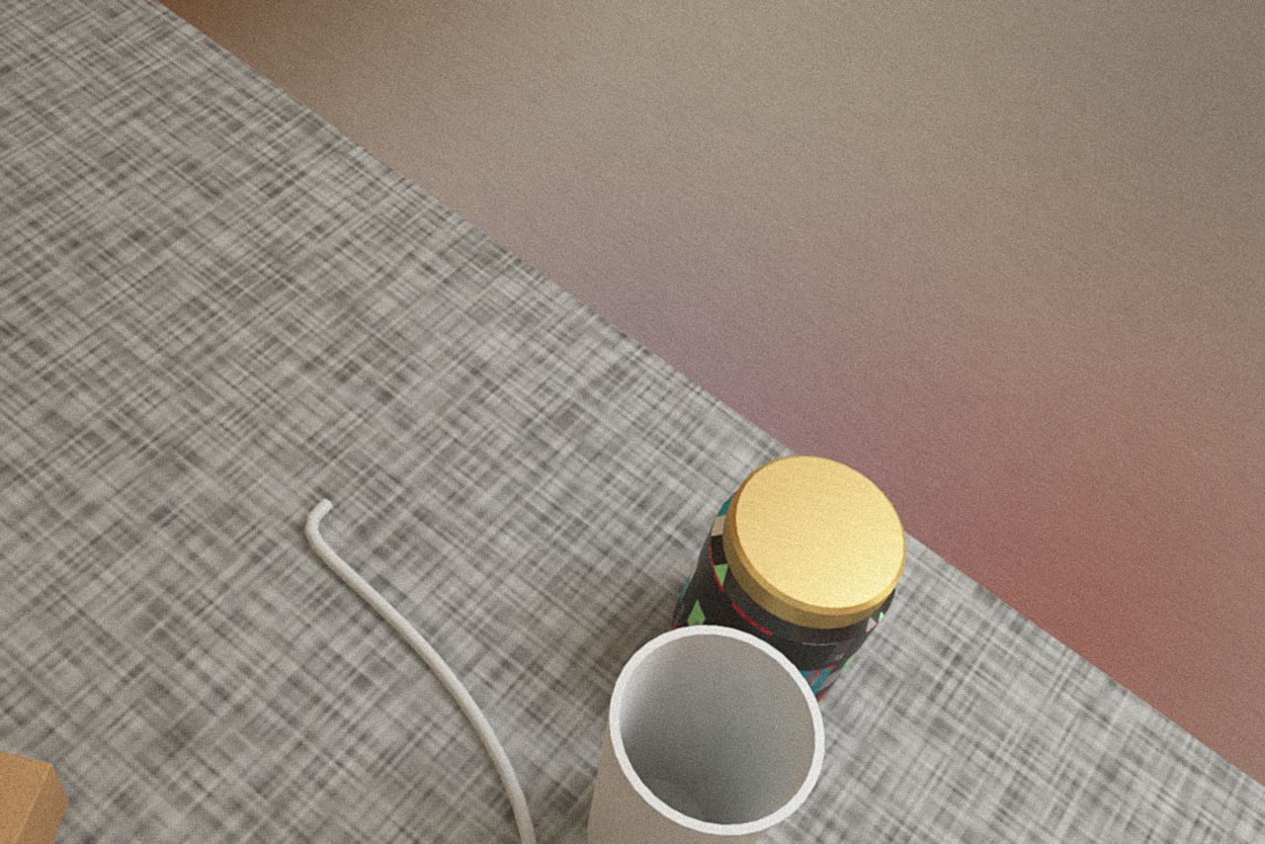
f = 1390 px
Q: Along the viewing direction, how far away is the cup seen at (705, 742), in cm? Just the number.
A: 51.6
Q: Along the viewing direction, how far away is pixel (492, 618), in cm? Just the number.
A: 57.5
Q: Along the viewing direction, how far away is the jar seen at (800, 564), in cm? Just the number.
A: 50.2
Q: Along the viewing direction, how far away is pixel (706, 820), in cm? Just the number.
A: 53.8
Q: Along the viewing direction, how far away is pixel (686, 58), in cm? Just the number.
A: 213.7
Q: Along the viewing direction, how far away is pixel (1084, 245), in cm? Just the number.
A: 206.4
